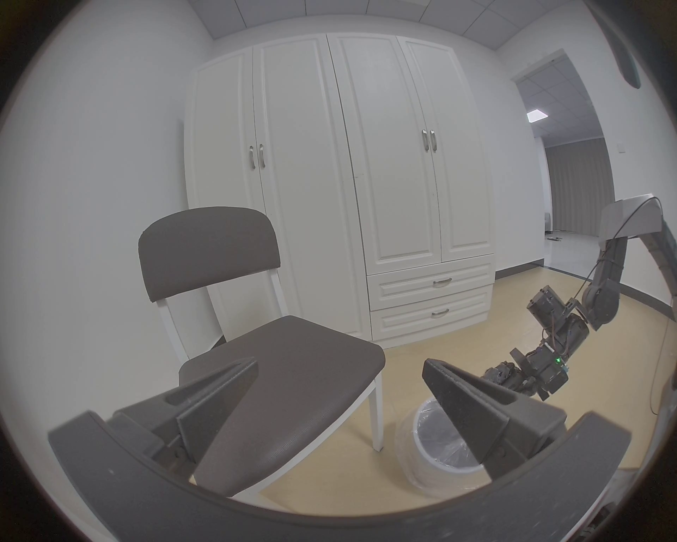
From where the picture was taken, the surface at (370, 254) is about 817 mm away.
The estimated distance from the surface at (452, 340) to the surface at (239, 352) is 1035 mm.
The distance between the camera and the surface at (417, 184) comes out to 752 mm.
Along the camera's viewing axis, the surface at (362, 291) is 856 mm out.
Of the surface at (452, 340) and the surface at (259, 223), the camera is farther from the surface at (452, 340).
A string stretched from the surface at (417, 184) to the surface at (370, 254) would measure 395 mm.
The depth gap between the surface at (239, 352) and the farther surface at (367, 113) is 273 mm.
